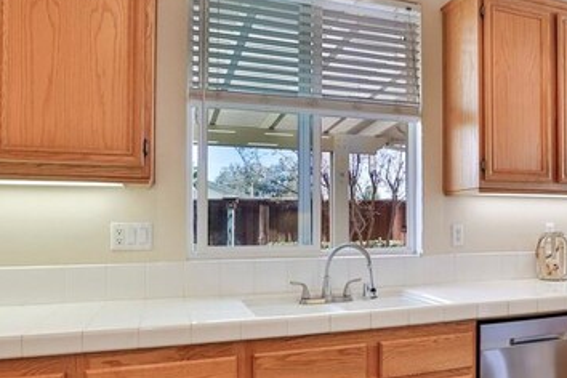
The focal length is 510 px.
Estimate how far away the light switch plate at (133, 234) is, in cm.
209.6
